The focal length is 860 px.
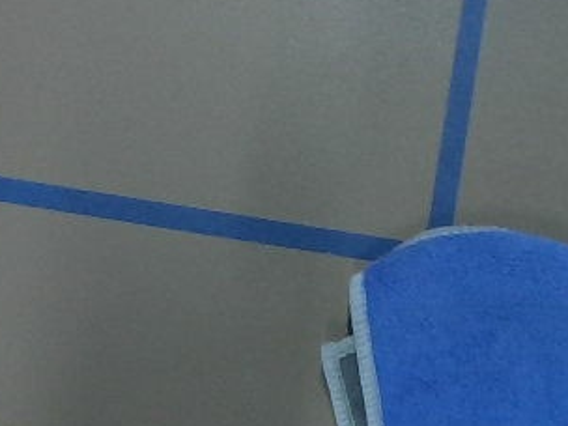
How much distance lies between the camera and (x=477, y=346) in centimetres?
32.7

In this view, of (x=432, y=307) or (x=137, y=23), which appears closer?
(x=432, y=307)

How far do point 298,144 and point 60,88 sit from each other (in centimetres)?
9.9

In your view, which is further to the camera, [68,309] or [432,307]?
[68,309]

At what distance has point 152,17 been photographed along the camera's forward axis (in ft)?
1.199

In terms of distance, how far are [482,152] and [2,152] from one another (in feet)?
0.635

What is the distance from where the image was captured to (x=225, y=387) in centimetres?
34.4

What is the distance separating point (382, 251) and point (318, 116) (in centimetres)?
6.1

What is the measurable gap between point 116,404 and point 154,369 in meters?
0.020

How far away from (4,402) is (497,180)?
21.3 centimetres

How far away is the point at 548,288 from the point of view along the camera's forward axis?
0.322m

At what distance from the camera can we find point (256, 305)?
347 millimetres

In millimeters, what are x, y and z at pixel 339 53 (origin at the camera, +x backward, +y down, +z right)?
(-356, -66, 23)

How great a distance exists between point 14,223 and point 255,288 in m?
0.099

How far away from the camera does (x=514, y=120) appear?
34.6cm

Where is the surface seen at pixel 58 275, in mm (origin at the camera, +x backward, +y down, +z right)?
(-356, 25, -88)

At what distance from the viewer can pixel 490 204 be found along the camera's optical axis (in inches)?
13.53

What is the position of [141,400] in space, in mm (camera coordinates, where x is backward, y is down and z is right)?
(-346, 73, -55)

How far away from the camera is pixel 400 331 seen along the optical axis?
328 millimetres

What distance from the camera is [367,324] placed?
1.074ft

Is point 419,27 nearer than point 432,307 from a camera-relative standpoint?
No
